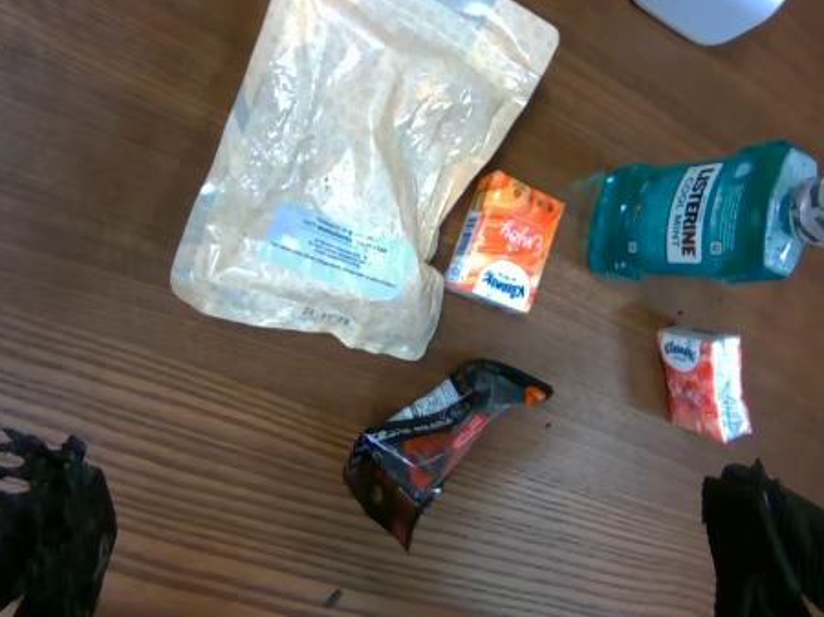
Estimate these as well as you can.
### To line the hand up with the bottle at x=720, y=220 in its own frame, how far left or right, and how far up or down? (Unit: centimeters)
16.0 right; 3.2 down

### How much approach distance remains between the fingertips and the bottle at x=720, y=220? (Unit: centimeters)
22.4

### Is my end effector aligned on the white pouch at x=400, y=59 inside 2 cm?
nope

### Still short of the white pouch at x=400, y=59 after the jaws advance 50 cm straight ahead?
nope

